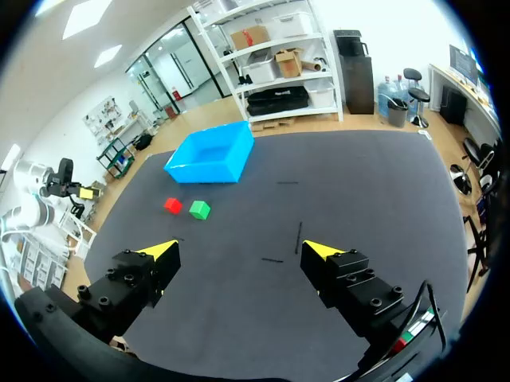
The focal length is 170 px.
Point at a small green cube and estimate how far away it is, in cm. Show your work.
Pixel: (199, 210)
Opposite edges: (191, 205), (208, 214)
Span in pixels = sqrt((208 - 191)**2 + (214 - 205)**2) = 19 px
True span ~ 4.3 cm
Depth = focal length * true span / span in pixels = 170 * 4.3 / 19 = 38.5 cm
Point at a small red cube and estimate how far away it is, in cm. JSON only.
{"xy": [172, 206], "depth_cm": 40.1}
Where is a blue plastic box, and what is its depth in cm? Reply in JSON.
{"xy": [211, 155], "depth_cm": 52.8}
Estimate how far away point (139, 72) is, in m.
3.281
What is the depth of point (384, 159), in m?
0.277
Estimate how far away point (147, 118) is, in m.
3.839
